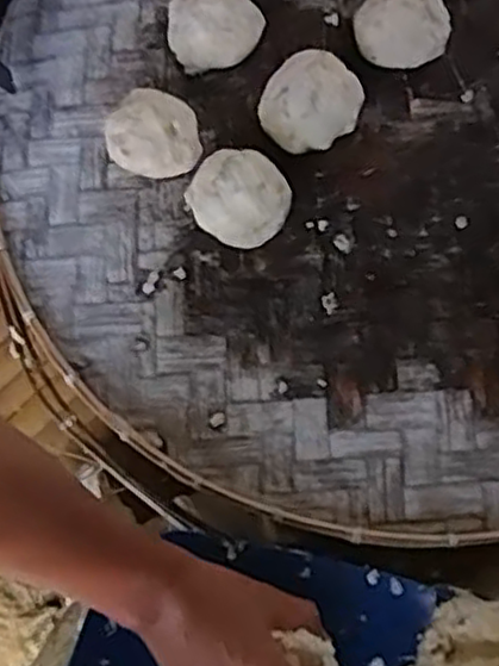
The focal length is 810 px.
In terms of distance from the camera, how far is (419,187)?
2.146ft

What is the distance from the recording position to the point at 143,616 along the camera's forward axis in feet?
1.743

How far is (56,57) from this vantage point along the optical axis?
0.698 meters

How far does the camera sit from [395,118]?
668 mm

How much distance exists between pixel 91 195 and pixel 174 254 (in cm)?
8.7

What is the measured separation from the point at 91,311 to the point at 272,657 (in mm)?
291

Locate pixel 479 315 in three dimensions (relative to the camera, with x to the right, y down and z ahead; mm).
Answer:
(182, -14, 637)

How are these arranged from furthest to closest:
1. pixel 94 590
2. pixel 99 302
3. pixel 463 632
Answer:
pixel 99 302, pixel 463 632, pixel 94 590

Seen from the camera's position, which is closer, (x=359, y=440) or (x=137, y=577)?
(x=137, y=577)

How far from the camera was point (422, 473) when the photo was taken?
62.1 centimetres

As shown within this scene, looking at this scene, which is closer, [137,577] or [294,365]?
[137,577]

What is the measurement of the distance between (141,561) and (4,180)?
1.139ft

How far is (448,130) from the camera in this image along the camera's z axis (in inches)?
26.19

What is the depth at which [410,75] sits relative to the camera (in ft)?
2.214

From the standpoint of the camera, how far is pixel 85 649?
1.808ft

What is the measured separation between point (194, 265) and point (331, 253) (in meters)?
0.111

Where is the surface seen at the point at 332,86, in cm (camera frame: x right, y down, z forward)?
(6.7, -19.7, 63.5)

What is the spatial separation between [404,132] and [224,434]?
288mm

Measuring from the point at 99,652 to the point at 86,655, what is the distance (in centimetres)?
2.4

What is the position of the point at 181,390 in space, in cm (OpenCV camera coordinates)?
(-5.3, 4.4, 63.9)

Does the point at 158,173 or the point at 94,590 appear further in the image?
the point at 158,173

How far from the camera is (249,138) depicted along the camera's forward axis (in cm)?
66.3

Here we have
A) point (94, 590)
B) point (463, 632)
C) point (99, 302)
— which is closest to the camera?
point (94, 590)
